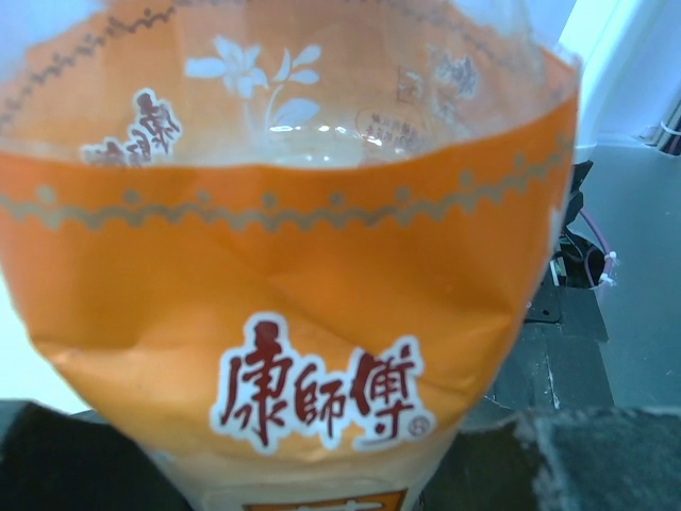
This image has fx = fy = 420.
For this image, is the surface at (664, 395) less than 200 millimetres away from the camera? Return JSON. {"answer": false}
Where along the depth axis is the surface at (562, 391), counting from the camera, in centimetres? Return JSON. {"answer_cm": 36.9}
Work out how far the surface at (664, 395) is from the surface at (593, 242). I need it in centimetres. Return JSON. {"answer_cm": 19.6}
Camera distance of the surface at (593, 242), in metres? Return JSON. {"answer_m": 0.499}
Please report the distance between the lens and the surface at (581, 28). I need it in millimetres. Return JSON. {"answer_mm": 325}
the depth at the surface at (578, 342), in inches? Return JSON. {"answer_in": 15.9}
